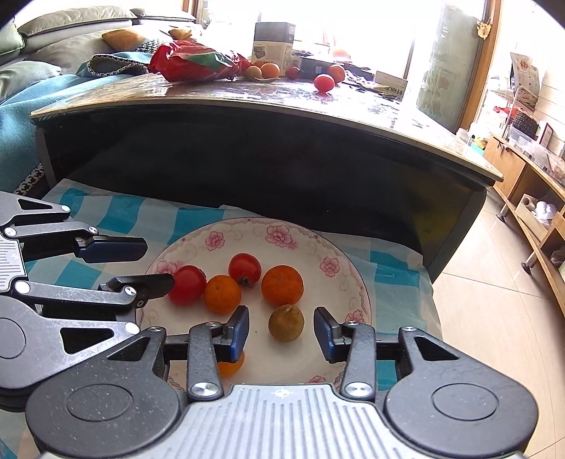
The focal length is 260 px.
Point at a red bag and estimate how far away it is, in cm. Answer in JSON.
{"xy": [181, 61], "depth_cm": 23.3}
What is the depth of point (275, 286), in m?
0.199
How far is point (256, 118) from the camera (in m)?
0.205
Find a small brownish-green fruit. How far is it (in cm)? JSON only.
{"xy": [287, 319], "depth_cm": 17.9}
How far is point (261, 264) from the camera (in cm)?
23.7
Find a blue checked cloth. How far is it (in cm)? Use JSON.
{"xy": [393, 273], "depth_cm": 24.1}
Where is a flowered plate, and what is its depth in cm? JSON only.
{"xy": [334, 284], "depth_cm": 21.8}
